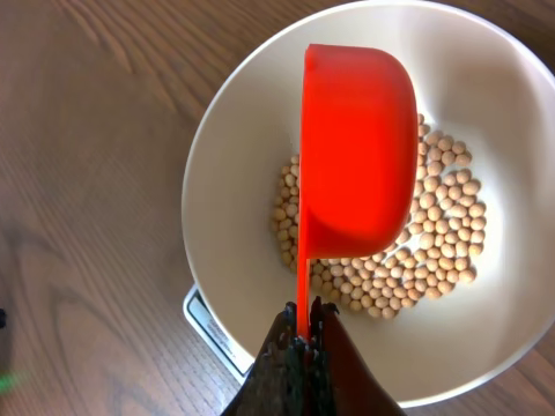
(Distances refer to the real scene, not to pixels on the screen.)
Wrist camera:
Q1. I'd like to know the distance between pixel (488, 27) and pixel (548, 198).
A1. 6.9 cm

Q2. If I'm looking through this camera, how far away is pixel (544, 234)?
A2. 13.8 cm

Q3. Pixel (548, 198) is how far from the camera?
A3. 13.7 cm

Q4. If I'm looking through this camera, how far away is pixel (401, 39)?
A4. 16.5 cm

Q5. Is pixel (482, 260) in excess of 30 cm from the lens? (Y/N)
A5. N

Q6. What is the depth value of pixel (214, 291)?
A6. 18.2 cm

